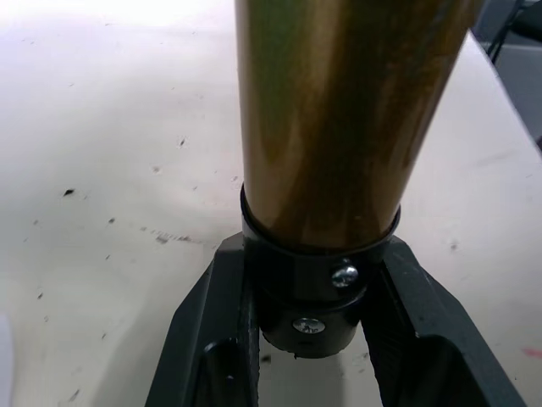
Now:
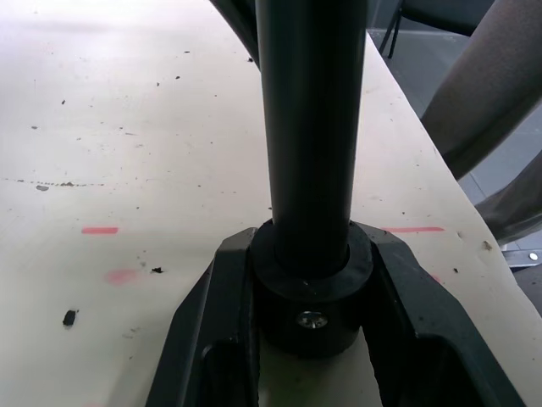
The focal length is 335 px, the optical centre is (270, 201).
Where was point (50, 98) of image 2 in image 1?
[171, 138]
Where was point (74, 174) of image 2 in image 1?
[190, 228]
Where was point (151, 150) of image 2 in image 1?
hidden
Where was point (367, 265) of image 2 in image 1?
on the gripper
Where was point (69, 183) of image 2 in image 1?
[186, 238]
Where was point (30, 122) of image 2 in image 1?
[153, 163]
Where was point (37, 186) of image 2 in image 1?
[158, 238]
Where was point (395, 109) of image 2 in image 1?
[534, 186]
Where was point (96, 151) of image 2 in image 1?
[212, 204]
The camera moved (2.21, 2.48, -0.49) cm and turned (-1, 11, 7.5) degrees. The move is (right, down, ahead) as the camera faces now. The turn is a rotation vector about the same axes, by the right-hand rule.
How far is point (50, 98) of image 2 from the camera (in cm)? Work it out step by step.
In image 1: (171, 138)
Lens distortion: small
Corrected for the turn = (171, 138) rotated by (1, -11, -7.5) degrees = (87, 146)
Disparity in y = 146 - 98 = 48 px
Pixels from centre = 146 - 201 = -55 px
Depth = (focal length * move down - pixels from centre * move ahead) / disparity = (335 * 2.48 - (-55) * (-0.49)) / 48 = (830.8 - 26.95) / 48 = 803.85 / 48 = 16.7 cm
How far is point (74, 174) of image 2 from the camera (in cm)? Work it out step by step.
In image 1: (190, 228)
Lens distortion: small
Corrected for the turn = (190, 228) rotated by (1, -11, -7.5) degrees = (122, 239)
Disparity in y = 239 - 174 = 65 px
Pixels from centre = 239 - 201 = 38 px
Depth = (focal length * move down - pixels from centre * move ahead) / disparity = (335 * 2.48 - 38 * (-0.49)) / 65 = (830.8 - (-18.62)) / 65 = 849.42 / 65 = 13.1 cm
